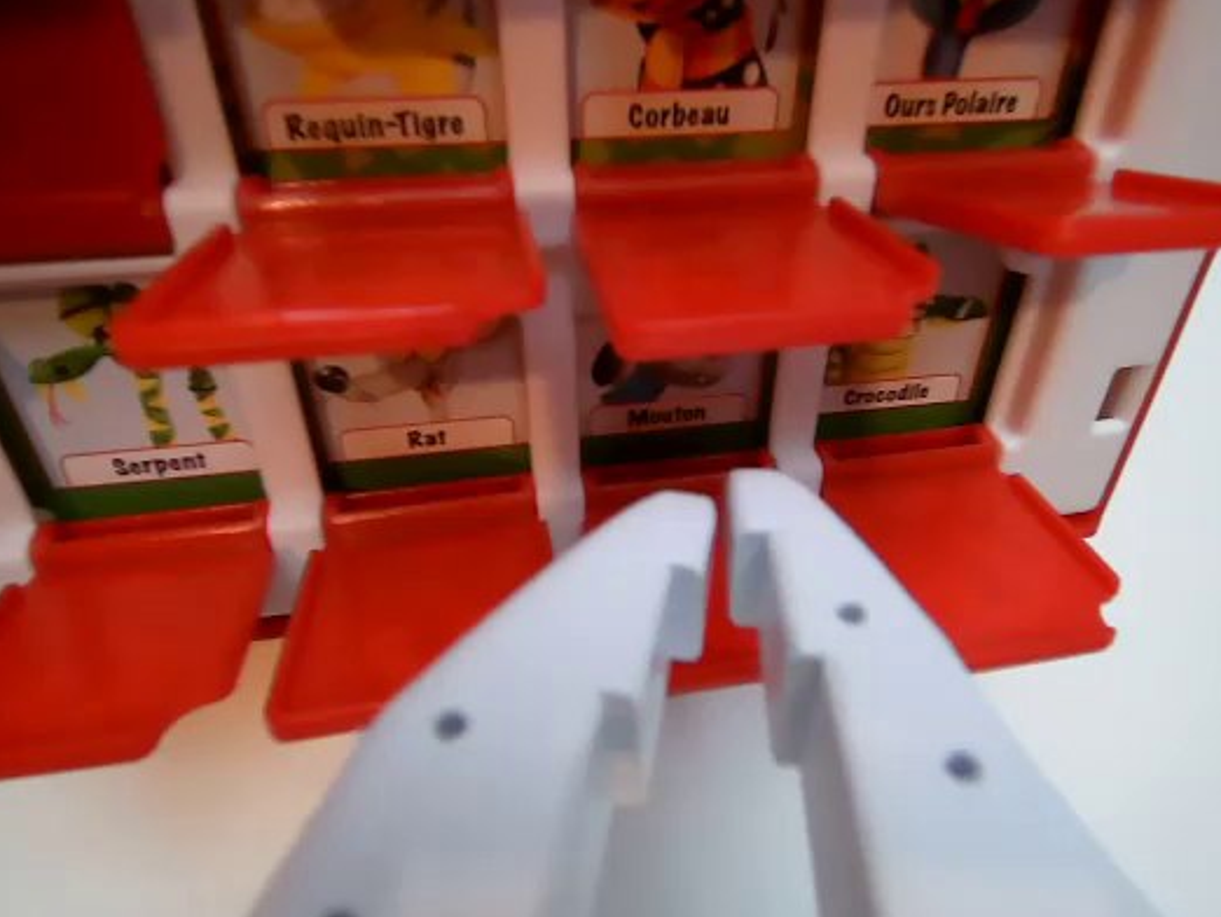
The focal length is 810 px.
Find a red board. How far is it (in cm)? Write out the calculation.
Pixel: (712, 258)
Edges: (589, 264), (918, 250)
Span in the image = √((918 − 589)² + (264 − 250)²) = 329 px
Actual span ≈ 2.7 cm
Depth = focal length × actual span ÷ span in the image = 810 × 2.7 ÷ 329 = 6.6 cm
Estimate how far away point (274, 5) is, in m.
0.07
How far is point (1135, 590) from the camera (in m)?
0.13
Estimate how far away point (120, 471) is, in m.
0.10
